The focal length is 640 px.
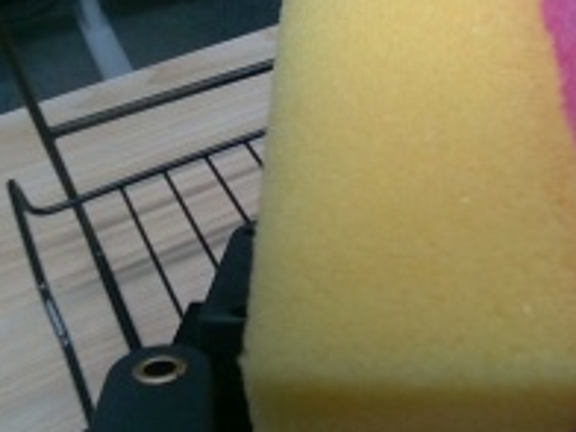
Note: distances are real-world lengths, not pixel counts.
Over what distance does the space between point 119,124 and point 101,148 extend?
18mm

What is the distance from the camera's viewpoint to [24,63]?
1488 millimetres

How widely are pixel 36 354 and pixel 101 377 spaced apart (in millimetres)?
28

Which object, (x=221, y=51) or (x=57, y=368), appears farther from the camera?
(x=221, y=51)

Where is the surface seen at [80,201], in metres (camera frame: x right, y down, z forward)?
(-0.078, -0.005, 0.247)

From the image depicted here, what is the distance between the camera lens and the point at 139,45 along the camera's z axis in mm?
1541

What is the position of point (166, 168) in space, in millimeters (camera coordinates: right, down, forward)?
(-48, -18, 255)

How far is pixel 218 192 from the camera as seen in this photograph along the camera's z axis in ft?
0.963

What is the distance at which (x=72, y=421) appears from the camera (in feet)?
0.730

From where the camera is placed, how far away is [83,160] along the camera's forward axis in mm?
313

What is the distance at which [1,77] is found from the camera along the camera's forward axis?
4.789 feet

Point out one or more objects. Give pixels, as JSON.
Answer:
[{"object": "black wire rack", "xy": [124, 233]}]

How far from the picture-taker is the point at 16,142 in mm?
325

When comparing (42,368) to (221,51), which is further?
(221,51)

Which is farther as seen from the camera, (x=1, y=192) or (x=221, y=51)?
(x=221, y=51)

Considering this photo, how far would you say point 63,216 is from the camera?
0.946ft

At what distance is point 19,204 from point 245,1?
1539 mm
